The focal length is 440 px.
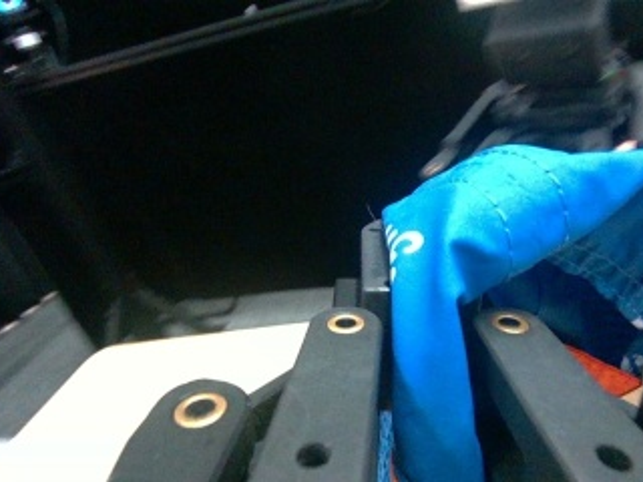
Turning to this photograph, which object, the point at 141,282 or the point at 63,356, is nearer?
the point at 141,282

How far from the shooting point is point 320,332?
7.4cm

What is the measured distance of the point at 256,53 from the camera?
1.063 metres

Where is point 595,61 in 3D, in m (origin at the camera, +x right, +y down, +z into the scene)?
(0.114, -0.075, 0.170)

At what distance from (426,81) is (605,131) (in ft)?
2.882

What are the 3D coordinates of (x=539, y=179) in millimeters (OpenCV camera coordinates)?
(40, -11, 77)

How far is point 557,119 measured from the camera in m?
0.184

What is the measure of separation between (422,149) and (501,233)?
104.6 cm

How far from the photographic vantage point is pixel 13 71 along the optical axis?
118.7 cm

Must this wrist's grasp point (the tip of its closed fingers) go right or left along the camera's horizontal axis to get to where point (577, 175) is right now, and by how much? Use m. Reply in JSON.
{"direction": "right", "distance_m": 0.028}

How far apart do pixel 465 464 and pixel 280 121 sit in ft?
3.690

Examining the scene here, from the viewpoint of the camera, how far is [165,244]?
1426 mm

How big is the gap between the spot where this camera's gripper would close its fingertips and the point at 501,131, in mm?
127

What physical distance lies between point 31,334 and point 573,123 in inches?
98.59

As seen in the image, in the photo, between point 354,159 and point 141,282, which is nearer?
point 354,159

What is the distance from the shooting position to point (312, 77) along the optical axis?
1055mm

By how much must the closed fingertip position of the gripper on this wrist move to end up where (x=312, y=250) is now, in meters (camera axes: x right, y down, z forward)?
(-0.044, 0.019, 1.188)

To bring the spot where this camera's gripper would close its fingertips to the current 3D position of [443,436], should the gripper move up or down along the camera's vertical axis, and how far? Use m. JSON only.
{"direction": "down", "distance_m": 0.025}

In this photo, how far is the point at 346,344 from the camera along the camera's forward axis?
0.070 meters

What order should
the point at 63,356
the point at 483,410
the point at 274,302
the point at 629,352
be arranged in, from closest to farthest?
the point at 483,410 < the point at 629,352 < the point at 274,302 < the point at 63,356

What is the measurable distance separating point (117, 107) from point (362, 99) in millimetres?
671

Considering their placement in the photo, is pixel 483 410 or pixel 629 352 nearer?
pixel 483 410

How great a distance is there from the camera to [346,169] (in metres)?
1.144

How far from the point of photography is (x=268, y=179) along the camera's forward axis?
1.224 m

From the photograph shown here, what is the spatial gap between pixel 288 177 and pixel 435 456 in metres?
1.158

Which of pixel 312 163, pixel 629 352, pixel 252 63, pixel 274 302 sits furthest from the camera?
pixel 274 302

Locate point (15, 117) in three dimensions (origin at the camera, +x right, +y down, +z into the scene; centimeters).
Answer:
(-78.7, -31.9, 119.7)
